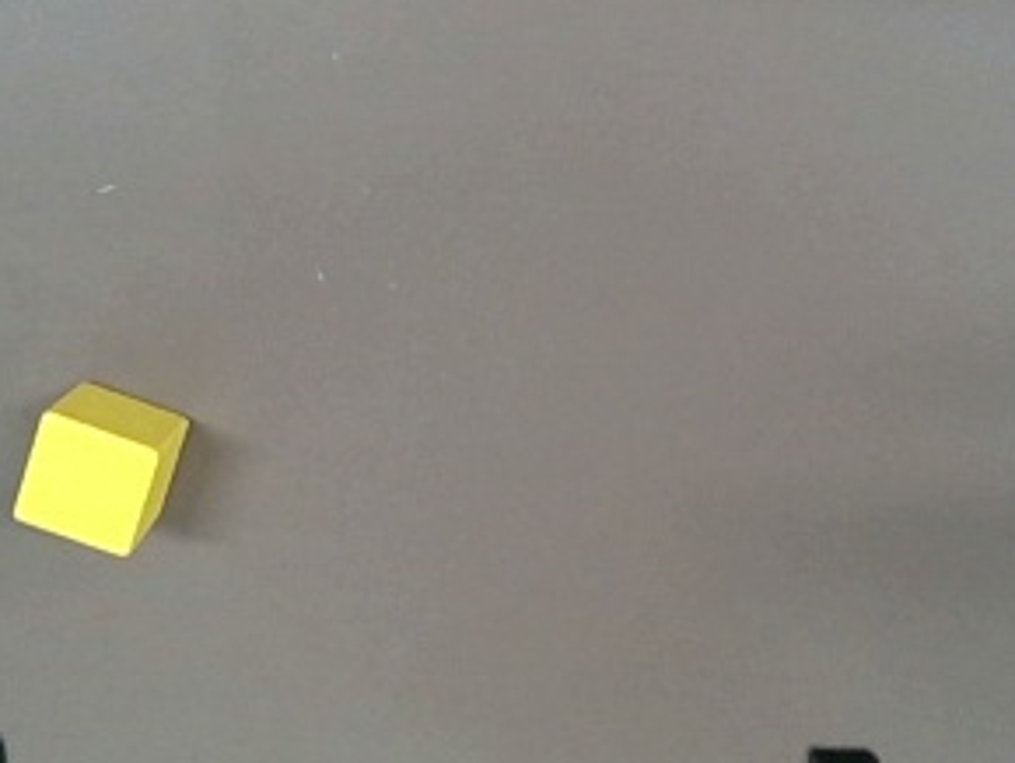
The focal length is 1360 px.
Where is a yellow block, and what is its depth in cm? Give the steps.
Pixel: (106, 449)
Edges: (75, 541), (124, 395)
Size in pixels = √((124 − 75)² + (541 − 395)²) = 154 px
Real size ≈ 6.3 cm
Depth = focal length × real size ÷ size in pixels = 1360 × 6.3 ÷ 154 = 55.6 cm
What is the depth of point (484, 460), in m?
0.59
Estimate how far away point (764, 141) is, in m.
0.56
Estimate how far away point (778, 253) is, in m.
0.57
